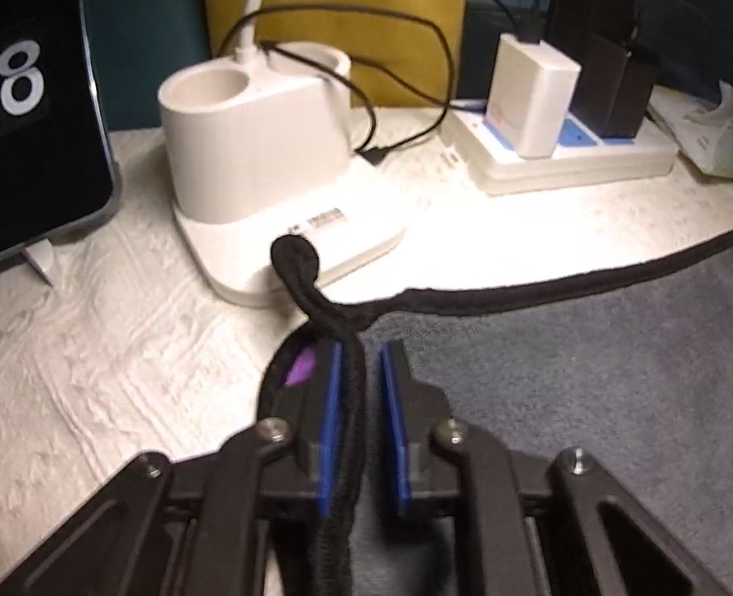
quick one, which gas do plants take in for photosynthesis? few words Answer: Carbon dioxide
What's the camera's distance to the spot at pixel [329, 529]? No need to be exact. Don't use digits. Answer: Three inches.
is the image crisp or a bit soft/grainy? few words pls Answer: A bit soft and grainy
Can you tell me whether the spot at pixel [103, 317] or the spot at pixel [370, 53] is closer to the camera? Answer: The spot at pixel [103, 317].
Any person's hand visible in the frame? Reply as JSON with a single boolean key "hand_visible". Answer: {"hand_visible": false}
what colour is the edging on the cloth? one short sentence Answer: The edging on the cloth is black.
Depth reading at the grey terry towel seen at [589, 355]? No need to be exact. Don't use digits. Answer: Five inches.
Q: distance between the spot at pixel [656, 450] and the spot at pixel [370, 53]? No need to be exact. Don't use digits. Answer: Ten inches.
